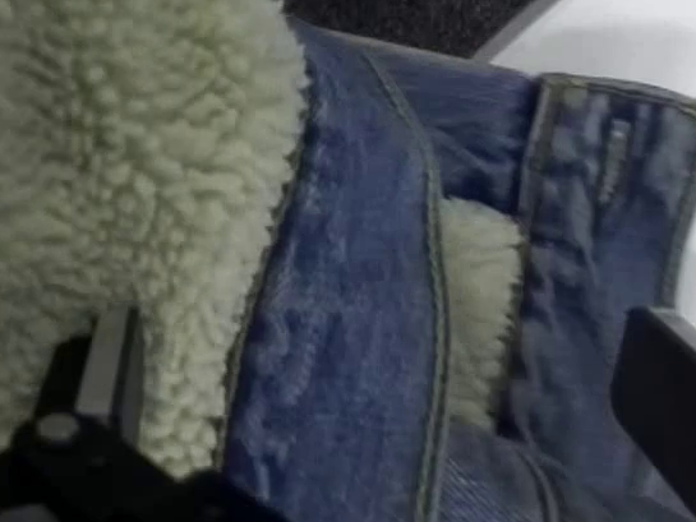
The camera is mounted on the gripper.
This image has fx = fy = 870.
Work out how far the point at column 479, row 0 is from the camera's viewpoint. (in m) Somewhere near 1.009 meters.
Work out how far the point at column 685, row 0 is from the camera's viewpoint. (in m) Somewhere near 0.273 meters.
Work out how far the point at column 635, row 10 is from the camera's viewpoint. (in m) Somewhere near 0.271 meters.
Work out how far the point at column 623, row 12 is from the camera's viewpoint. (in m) Somewhere near 0.270 meters.
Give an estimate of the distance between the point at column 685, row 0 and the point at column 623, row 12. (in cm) The distance is about 1.8 centimeters.
